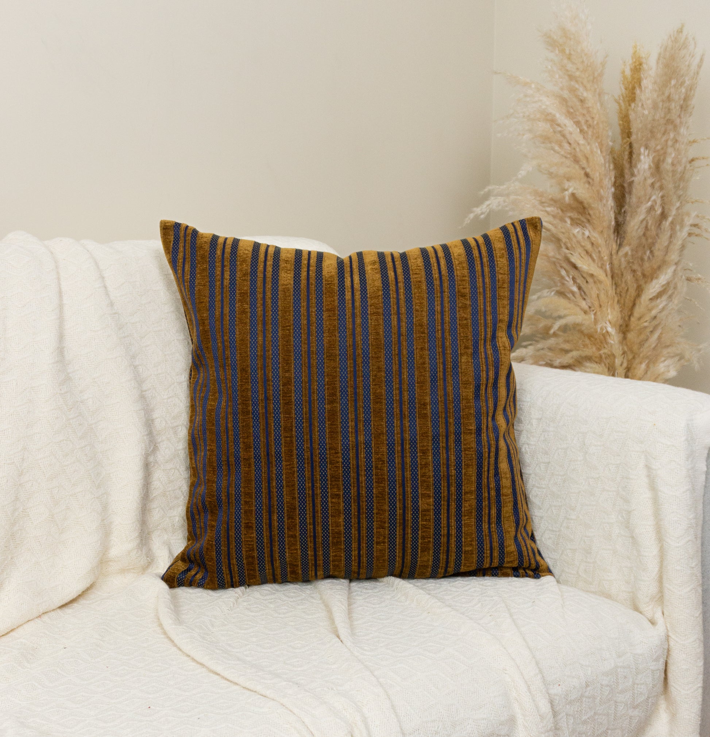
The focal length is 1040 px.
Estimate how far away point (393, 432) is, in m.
1.282
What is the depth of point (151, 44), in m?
1.666
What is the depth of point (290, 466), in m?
1.283
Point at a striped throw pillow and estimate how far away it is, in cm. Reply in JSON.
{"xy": [352, 409], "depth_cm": 128.3}
